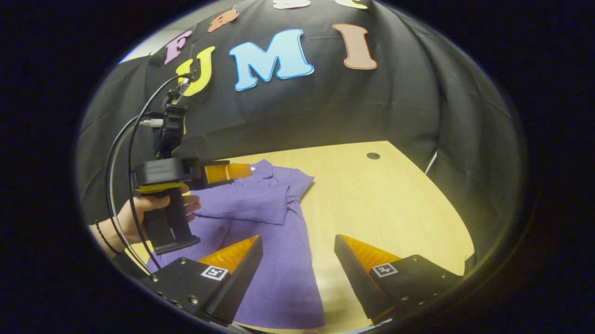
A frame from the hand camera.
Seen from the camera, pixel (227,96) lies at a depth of 56 centimetres.
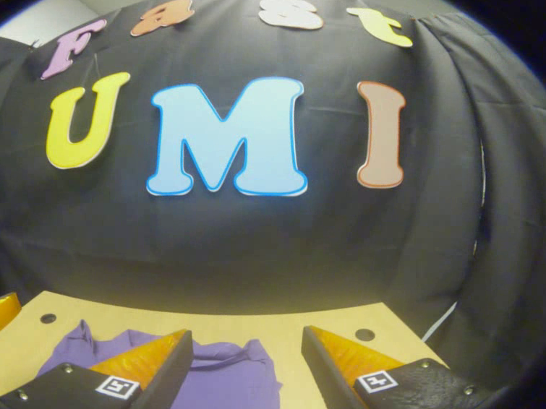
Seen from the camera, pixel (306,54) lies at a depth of 48 centimetres.
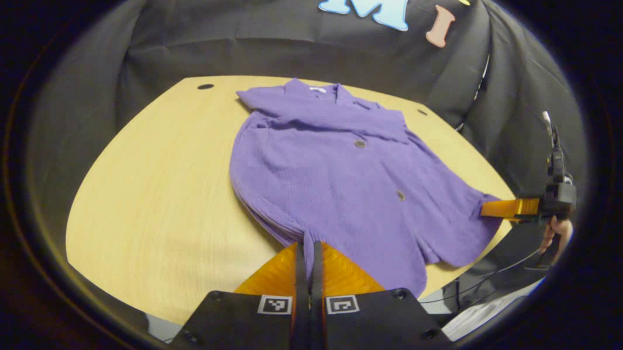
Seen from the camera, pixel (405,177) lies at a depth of 32 centimetres.
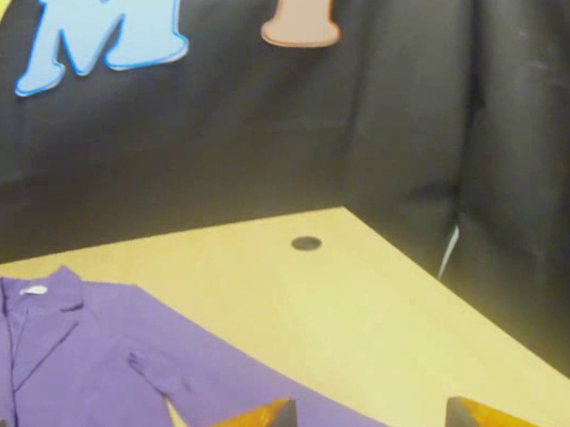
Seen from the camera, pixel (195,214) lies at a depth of 68 centimetres.
